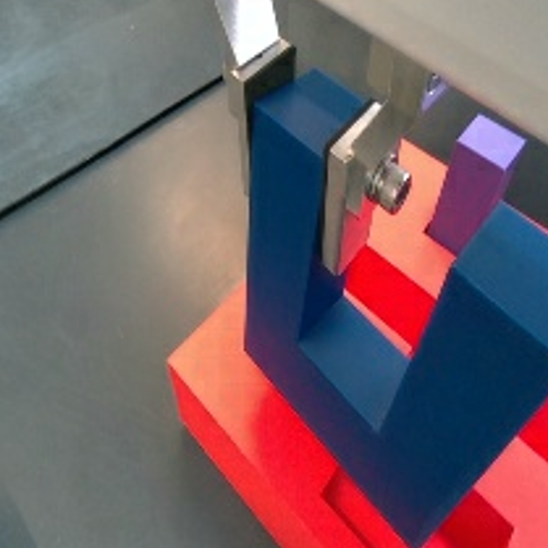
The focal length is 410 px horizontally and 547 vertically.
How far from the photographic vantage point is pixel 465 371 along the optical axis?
0.104 meters

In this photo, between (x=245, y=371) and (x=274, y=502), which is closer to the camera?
(x=274, y=502)

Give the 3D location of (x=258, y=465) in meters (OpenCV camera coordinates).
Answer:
(-0.007, 0.068, 0.190)

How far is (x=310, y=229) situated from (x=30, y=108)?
338 millimetres

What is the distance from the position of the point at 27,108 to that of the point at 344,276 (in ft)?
1.086

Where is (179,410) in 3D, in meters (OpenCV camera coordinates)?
(-0.057, 0.063, 0.248)

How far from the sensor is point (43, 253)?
32.9 centimetres

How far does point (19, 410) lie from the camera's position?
259mm

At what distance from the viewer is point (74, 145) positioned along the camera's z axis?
1.240ft

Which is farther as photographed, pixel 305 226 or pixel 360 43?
pixel 360 43

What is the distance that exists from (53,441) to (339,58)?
14.62 inches

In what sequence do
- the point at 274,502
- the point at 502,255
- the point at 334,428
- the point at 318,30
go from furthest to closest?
the point at 318,30, the point at 274,502, the point at 334,428, the point at 502,255

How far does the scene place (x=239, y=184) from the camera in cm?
38.0

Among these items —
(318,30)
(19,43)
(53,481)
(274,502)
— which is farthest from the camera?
(318,30)

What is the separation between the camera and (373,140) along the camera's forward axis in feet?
0.363

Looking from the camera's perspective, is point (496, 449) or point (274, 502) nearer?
point (496, 449)

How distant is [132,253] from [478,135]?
0.843 ft

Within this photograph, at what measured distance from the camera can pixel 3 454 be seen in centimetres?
24.4

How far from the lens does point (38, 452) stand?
245 mm

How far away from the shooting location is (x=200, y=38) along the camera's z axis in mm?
459

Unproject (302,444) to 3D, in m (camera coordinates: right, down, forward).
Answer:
(0.014, 0.062, 0.196)

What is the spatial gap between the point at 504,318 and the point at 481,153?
0.164 metres

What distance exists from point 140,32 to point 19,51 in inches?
4.38
